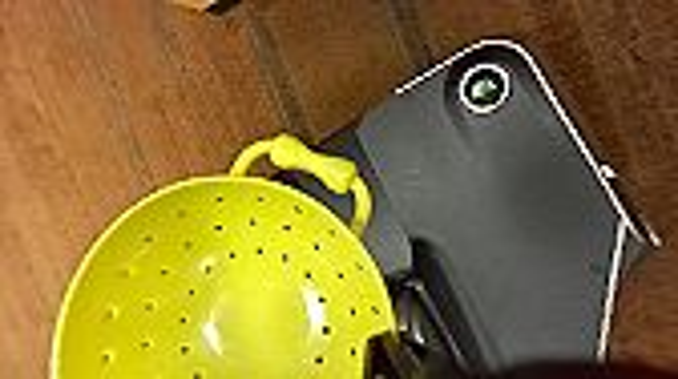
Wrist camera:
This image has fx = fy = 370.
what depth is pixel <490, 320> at ~17.4 inches
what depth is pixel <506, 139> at ~16.3 inches
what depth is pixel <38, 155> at ~58.6 inches
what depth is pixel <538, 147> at ~15.7 inches
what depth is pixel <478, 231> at ~17.4 inches
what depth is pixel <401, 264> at ~20.6 inches
